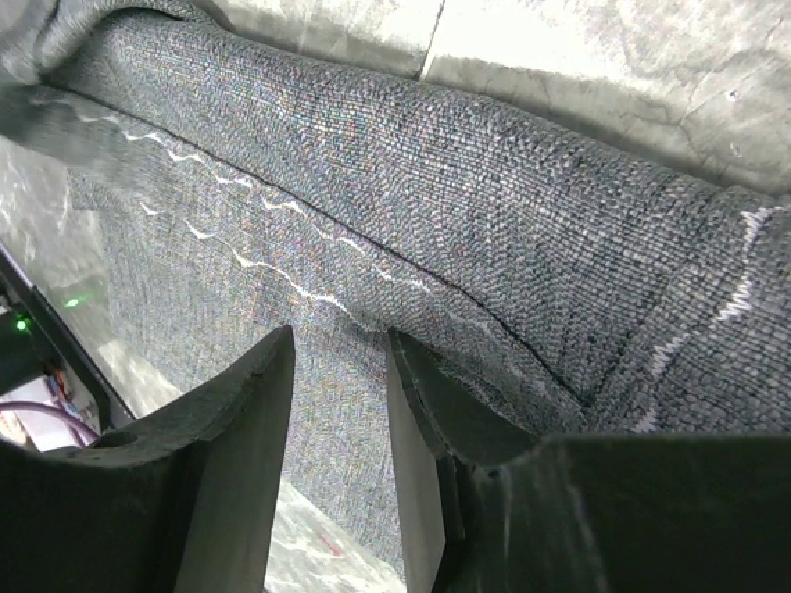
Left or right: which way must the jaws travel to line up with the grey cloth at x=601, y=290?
right
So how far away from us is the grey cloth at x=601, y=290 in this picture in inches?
approximately 3.5 inches
